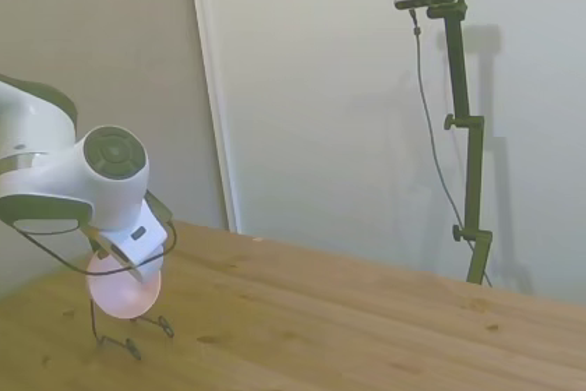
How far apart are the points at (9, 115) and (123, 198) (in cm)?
16.6
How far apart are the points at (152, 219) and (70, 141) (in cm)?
15.7
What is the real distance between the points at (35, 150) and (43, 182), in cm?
4.4
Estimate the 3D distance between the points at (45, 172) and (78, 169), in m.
0.038
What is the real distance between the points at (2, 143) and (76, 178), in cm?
10.5
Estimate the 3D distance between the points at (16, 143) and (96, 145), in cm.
9.7
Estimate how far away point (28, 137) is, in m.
0.622
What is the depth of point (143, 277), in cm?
74.9
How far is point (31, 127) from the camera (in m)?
0.629
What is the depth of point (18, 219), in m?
0.600
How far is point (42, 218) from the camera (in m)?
0.602
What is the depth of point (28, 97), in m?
0.640
